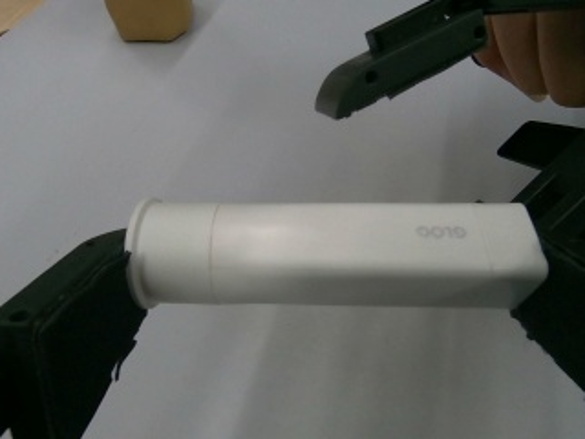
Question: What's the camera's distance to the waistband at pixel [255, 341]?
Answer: No waistband in view, so I can't say.

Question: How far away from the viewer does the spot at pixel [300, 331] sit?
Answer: 0.214 m.

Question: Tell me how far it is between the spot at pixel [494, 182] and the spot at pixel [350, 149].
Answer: Roughly 0.101 m in a straight line.

